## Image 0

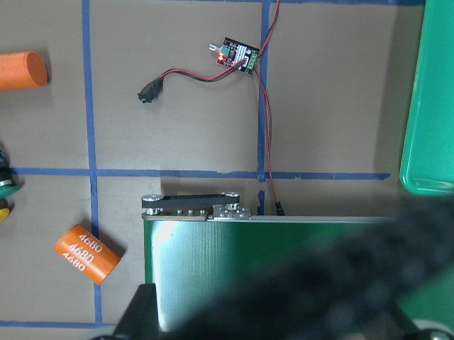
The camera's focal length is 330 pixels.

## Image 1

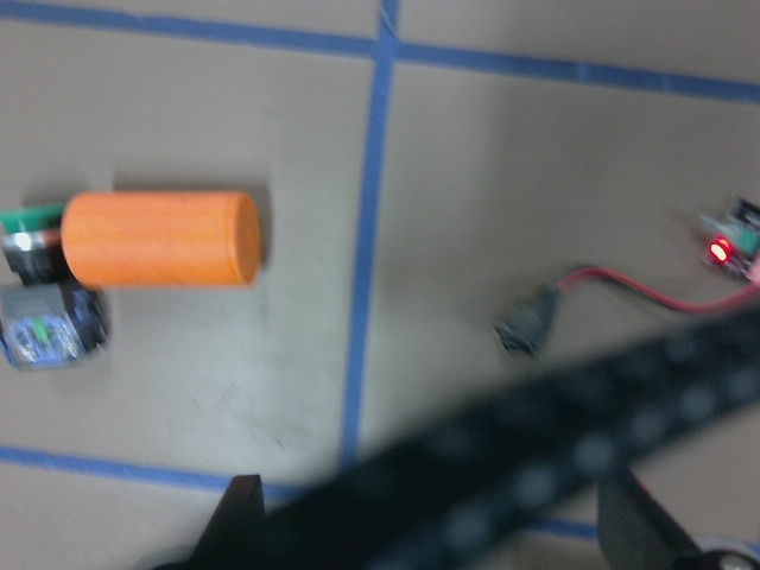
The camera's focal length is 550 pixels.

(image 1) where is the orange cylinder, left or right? left
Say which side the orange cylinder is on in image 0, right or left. left
